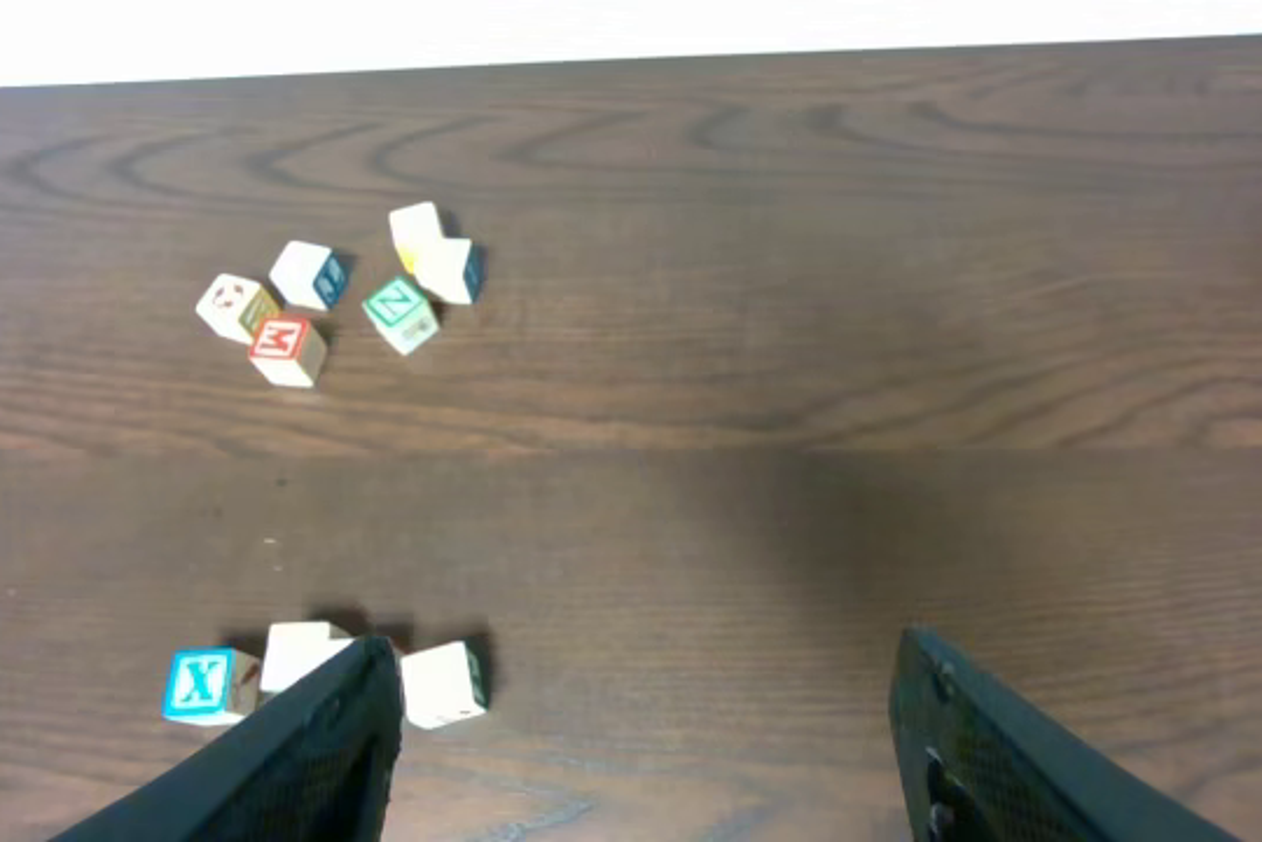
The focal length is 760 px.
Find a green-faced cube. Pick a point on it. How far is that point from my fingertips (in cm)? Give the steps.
Where the fingertips would meet: pixel (629, 696), depth ~ 9.5 cm
Green-faced cube: pixel (396, 307), depth ~ 45.8 cm
Forward = object depth - fingertip depth = 45.8 - 9.5 = 36.3 cm
Right of the fingertips ~ -14.2 cm
Down from the fingertips ~ -10.1 cm
Total distance = sqrt(forward**2 + right**2 + down**2) = sqrt(36.3**2 + (-14.2)**2 + (-10.1)**2) = 40.3 cm
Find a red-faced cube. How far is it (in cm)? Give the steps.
Position in the image: (288, 354)
Edge pixels: (275, 384), (301, 319)
Span in pixels = sqrt((301 - 275)**2 + (384 - 319)**2) = 70 px
Physical span ~ 4.4 cm
Depth = focal length * physical span / span in pixels = 760 * 4.4 / 70 = 47.8 cm
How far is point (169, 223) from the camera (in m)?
0.546
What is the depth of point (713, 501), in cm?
41.9
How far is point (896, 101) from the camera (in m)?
0.558
